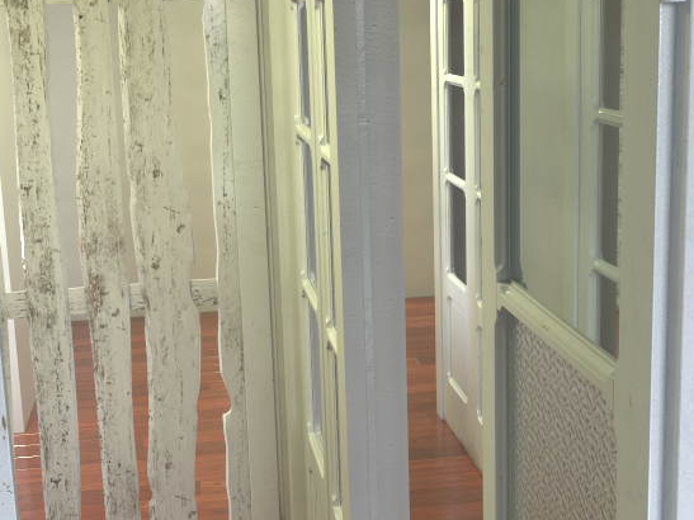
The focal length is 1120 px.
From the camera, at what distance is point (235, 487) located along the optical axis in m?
3.93

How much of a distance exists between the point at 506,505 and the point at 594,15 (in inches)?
26.0

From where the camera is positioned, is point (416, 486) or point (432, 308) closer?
point (416, 486)

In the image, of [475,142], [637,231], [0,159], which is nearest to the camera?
[637,231]

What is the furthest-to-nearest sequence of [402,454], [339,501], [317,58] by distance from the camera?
[339,501], [317,58], [402,454]

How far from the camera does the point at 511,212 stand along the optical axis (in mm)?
1330

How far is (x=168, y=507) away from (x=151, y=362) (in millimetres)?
531

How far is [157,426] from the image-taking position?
3.84 metres

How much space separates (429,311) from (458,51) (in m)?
2.55

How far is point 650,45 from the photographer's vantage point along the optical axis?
882mm

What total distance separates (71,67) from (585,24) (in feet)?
20.5

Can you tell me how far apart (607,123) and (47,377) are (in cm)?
303

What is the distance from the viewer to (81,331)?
277 inches

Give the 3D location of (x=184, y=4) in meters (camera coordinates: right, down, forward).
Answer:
(-1.01, -1.60, 6.95)

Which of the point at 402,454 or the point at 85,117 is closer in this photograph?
the point at 402,454

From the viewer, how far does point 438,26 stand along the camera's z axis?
195 inches

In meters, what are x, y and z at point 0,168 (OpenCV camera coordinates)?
(-1.59, -0.42, 5.11)

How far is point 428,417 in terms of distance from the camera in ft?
17.7

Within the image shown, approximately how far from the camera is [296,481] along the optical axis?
11.3 ft

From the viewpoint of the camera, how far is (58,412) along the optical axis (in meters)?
3.77

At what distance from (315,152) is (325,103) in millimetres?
165

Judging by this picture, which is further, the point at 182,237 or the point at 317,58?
the point at 182,237

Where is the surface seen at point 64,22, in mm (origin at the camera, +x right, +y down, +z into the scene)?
(-1748, -1470, 6864)
